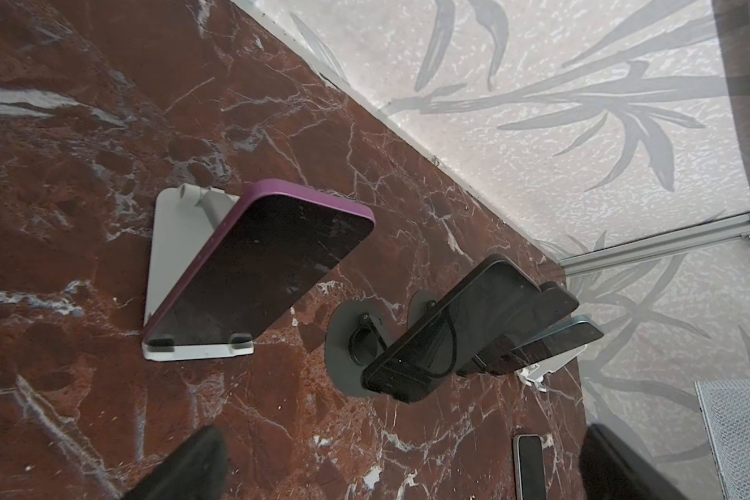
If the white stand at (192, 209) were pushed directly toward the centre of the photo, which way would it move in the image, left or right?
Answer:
right
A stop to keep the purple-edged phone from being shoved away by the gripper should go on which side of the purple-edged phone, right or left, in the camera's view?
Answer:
left
